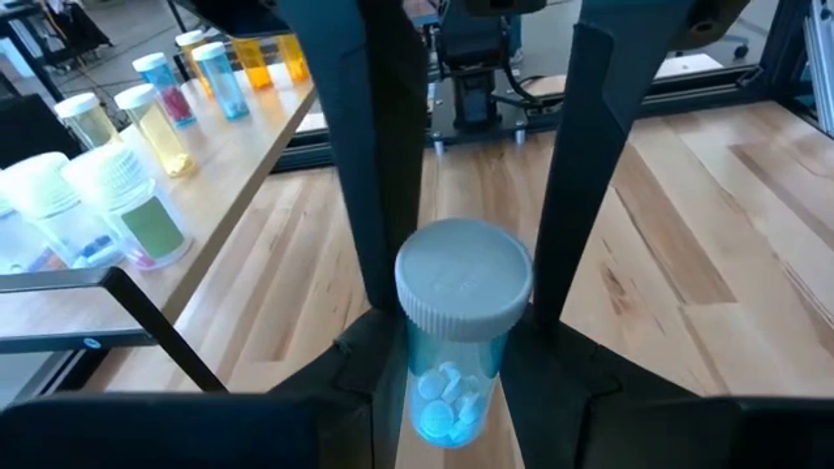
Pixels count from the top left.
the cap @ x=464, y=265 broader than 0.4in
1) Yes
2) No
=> 1
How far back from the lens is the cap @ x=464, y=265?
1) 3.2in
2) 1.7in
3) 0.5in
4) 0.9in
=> 1
